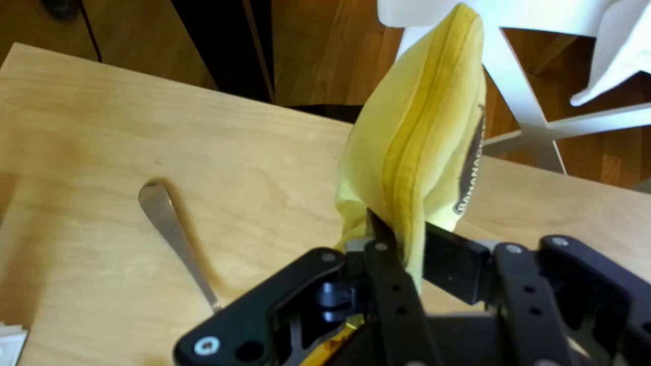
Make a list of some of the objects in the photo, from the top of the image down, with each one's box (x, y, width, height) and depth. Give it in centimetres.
1. white cloth: [570, 0, 81, 106], 22.2 cm
2. white chair: [377, 0, 274, 173], 26.6 cm

